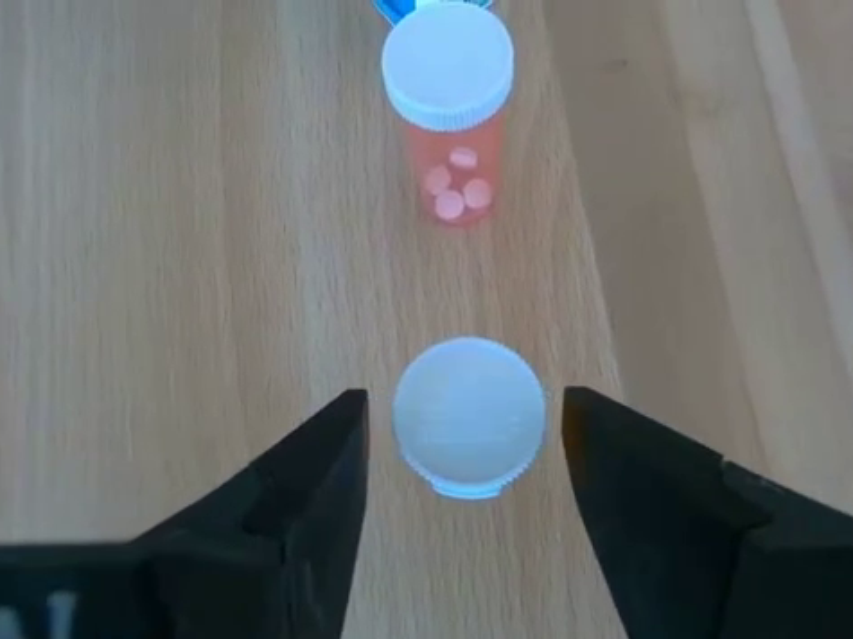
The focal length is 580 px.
For alignment with the orange bottle, what lateral step should the arm take (mm)? Just the number. Count right as positive. Answer: -4
Fingertips to the white cap located at x=469, y=406: how far (mm)? Just the number. Answer: 11
Along the approach direction, how far must the gripper still advance to reach the orange bottle (mm)? Just the number. Answer: 34
